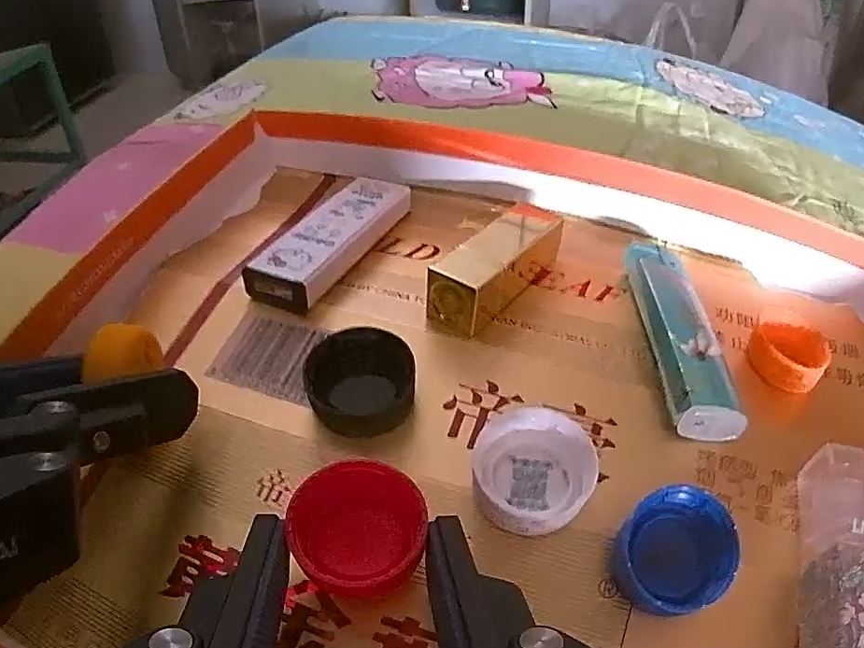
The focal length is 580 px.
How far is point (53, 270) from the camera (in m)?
0.23
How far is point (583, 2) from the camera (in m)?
1.45
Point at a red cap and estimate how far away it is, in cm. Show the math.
Location: (355, 526)
Endpoints: (357, 459), (357, 599)
Size in the image = 599 - 459 = 140 px
True size ~ 3.1 cm
Depth = focal length * true size / size in the image = 580 * 3.1 / 140 = 12.8 cm
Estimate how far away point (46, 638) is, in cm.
12.3
